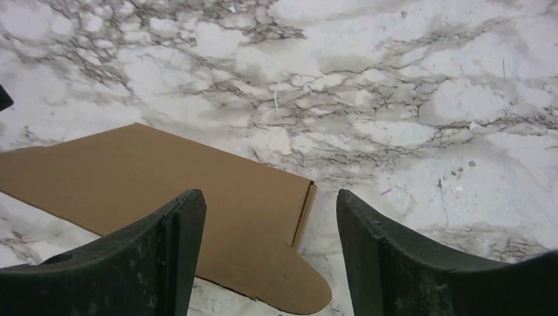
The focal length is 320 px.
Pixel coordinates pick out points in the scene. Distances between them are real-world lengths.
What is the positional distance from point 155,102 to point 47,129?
0.14 meters

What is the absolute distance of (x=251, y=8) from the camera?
14.16 inches

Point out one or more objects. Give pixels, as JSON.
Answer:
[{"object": "box", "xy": [186, 190]}]

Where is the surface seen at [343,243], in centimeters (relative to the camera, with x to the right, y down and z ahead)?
(2.6, 3.5, 13.1)

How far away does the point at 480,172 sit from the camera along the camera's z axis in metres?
0.30

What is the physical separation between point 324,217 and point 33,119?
35.4cm

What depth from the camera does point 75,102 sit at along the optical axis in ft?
1.22

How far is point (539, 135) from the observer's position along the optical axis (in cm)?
29.6

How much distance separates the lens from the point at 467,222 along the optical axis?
29.4 cm

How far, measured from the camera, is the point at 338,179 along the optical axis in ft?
1.04

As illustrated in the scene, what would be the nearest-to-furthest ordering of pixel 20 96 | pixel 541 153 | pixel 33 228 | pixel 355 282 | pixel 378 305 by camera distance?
1. pixel 378 305
2. pixel 355 282
3. pixel 541 153
4. pixel 33 228
5. pixel 20 96

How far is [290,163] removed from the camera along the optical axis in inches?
12.83

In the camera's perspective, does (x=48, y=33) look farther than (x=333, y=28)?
Yes

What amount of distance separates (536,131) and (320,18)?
0.24 m

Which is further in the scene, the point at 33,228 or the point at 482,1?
the point at 33,228

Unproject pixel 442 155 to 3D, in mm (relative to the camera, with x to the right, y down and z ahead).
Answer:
(156, -2, 306)

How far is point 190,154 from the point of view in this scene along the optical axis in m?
0.31

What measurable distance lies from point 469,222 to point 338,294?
5.40 inches
